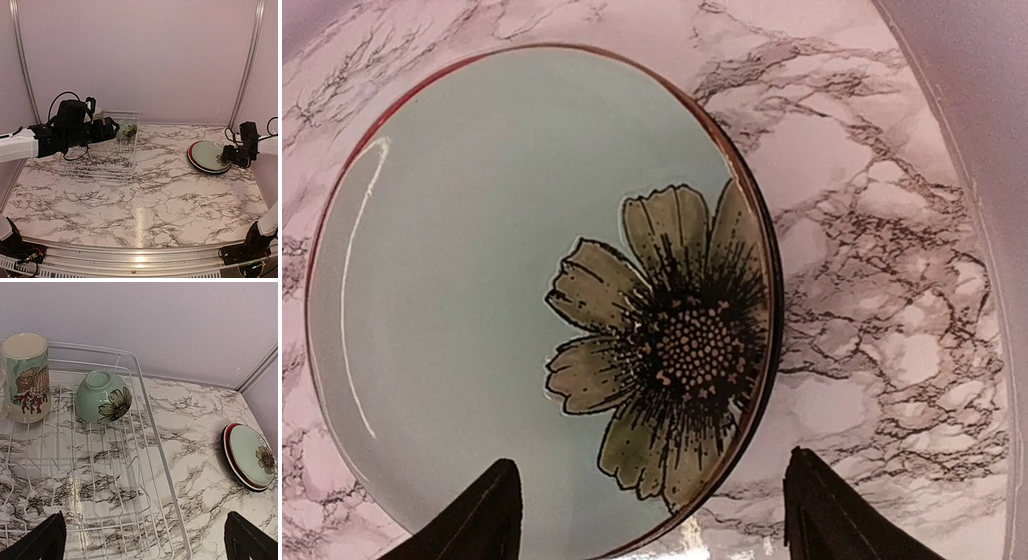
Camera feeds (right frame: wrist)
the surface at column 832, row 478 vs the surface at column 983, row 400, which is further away The surface at column 983, row 400.
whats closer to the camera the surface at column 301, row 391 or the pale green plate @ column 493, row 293 The pale green plate @ column 493, row 293.
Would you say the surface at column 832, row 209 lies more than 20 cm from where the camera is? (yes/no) No.
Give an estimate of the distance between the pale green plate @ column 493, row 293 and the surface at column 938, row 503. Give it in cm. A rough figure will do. About 22 cm.
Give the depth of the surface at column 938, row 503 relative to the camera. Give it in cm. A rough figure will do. About 13 cm.
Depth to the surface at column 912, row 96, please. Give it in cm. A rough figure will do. About 15 cm.
